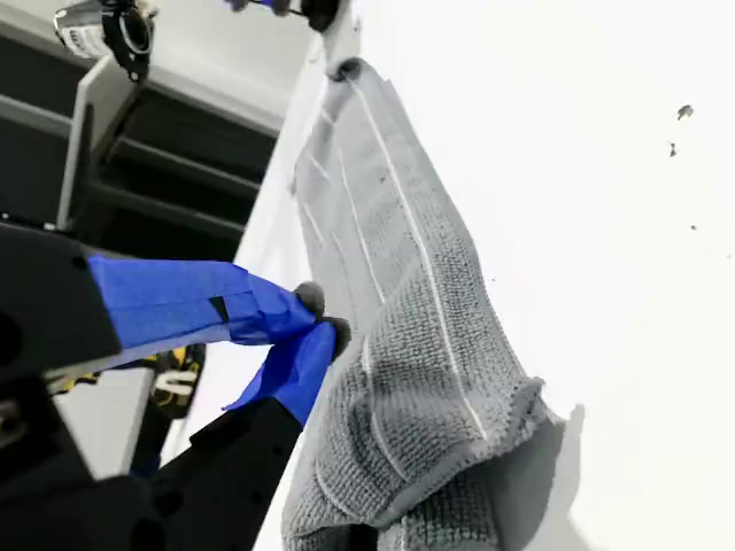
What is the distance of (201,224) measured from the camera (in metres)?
2.37

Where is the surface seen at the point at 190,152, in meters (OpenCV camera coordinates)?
(-0.802, -0.544, 2.305)

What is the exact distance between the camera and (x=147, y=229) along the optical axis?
91.23 inches

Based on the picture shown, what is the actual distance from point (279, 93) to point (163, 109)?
1.635 ft

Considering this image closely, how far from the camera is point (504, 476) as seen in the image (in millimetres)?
136

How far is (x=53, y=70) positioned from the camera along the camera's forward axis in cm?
195.9

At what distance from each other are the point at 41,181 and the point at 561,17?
2431 millimetres

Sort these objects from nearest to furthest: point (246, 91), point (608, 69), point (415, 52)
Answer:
point (608, 69)
point (415, 52)
point (246, 91)

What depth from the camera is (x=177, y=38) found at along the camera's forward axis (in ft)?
6.49

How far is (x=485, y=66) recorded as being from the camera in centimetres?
20.6

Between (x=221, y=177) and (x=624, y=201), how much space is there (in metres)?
2.42

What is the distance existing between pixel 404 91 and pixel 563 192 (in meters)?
0.17

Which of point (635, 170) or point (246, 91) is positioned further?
point (246, 91)

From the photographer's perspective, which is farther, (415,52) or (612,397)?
(415,52)

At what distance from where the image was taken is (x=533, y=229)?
0.15 metres

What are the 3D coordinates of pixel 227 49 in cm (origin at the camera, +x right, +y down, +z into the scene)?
(-55.7, -87.5, 202.8)

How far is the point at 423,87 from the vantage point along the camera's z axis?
0.26 metres
